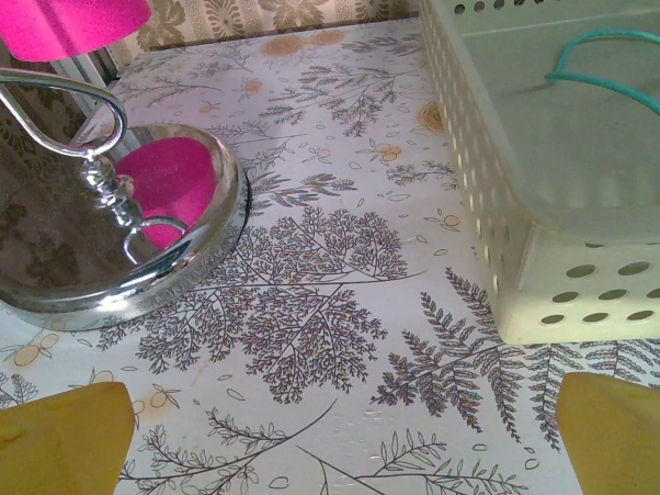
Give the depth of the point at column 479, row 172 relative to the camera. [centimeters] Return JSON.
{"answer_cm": 16.0}
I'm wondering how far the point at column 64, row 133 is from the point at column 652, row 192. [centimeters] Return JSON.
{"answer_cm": 47.1}
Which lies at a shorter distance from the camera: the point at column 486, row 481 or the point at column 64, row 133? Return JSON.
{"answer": "point at column 486, row 481"}
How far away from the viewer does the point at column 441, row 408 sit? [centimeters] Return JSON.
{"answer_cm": 15.9}
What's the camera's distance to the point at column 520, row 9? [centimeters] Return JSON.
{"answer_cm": 31.7}
